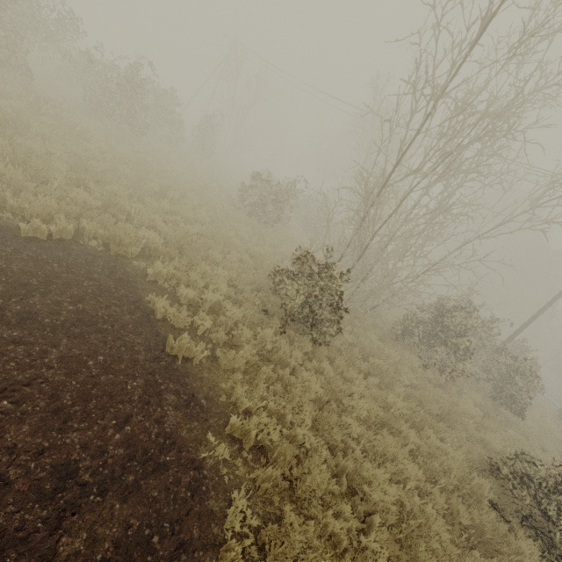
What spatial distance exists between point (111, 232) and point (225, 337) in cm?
357

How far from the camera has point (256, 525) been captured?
3.70 meters

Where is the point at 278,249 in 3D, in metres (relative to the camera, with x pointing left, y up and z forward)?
(0.10, 1.48, 13.31)

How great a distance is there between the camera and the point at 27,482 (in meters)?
2.86

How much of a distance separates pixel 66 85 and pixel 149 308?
19.9m

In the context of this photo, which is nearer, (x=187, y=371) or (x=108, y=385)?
(x=108, y=385)

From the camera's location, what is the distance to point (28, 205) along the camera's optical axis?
20.0 ft

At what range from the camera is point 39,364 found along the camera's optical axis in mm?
3838

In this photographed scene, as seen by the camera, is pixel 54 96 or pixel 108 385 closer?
pixel 108 385

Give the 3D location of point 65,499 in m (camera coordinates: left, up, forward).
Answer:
(2.23, -2.26, 2.91)

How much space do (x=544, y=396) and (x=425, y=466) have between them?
25483mm

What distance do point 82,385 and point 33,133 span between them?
9.86 m

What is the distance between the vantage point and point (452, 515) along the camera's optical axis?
5461 mm

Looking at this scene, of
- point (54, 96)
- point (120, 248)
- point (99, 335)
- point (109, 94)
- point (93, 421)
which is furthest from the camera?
point (109, 94)

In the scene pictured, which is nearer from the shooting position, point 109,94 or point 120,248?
point 120,248

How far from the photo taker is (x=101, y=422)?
3.68 meters

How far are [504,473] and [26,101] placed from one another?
19867mm

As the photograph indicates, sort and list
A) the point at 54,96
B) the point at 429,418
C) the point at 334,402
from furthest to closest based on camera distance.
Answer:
1. the point at 54,96
2. the point at 429,418
3. the point at 334,402

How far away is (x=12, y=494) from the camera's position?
2729 millimetres

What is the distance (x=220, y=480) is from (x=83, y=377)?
2.44m

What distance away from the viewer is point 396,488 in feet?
17.4

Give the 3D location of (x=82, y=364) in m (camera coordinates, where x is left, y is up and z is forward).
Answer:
(2.94, -1.25, 4.17)

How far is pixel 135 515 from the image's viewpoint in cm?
311
